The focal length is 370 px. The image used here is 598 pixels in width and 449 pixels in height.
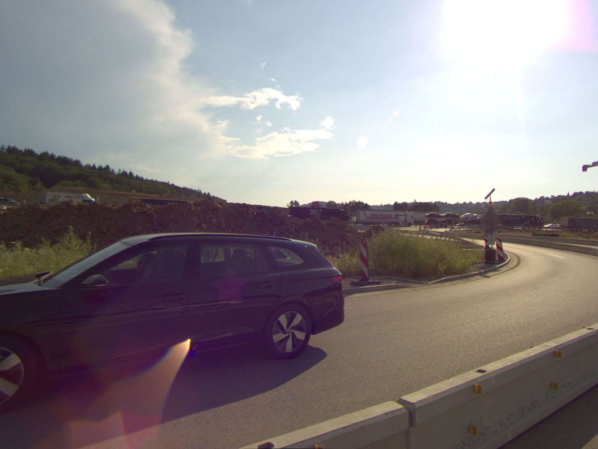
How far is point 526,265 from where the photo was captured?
655 inches

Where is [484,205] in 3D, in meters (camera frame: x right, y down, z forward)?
(9.81, -0.96, 19.67)

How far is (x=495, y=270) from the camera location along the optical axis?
14.5 meters

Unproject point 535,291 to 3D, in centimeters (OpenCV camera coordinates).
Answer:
(609, 166, 961)

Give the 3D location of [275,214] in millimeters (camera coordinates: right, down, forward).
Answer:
(-1237, -483, 19141)

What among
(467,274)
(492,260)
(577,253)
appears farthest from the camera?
(577,253)

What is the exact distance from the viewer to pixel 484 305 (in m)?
7.61

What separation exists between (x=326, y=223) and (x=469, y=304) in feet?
42.6

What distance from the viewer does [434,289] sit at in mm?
9923

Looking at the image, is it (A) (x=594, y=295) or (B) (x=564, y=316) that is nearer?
(B) (x=564, y=316)

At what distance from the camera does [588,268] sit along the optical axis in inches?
610

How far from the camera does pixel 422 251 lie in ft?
42.8

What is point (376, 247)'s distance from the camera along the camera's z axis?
1349 centimetres

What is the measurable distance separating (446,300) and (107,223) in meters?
14.4

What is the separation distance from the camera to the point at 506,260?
18.9m

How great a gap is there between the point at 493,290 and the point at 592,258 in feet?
51.0

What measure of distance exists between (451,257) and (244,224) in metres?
9.96

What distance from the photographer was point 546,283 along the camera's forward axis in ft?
36.3

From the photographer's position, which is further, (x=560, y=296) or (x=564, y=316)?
(x=560, y=296)

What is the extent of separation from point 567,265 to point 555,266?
2.31 ft

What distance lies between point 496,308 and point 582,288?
182 inches

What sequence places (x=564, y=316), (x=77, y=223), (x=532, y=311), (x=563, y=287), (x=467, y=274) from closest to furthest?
1. (x=564, y=316)
2. (x=532, y=311)
3. (x=563, y=287)
4. (x=467, y=274)
5. (x=77, y=223)
